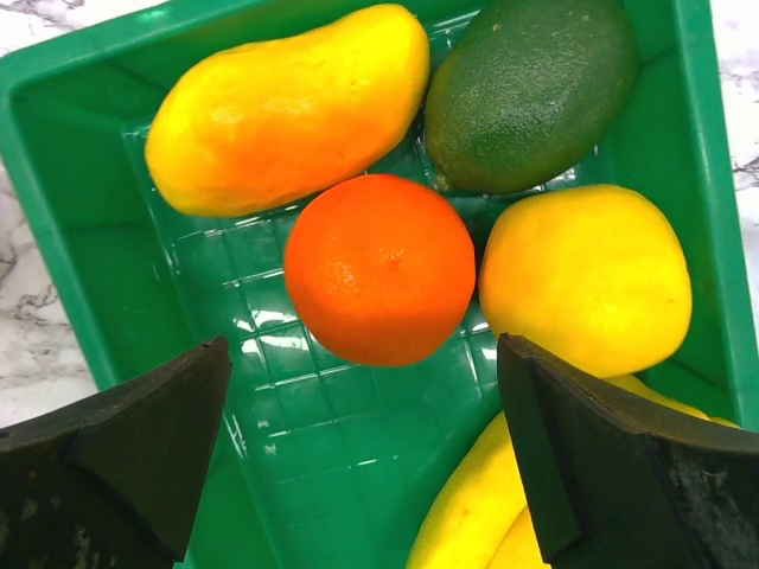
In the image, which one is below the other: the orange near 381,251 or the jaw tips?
the jaw tips
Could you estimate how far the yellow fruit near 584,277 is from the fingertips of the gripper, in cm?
8 centimeters
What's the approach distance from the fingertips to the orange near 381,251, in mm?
30 millimeters
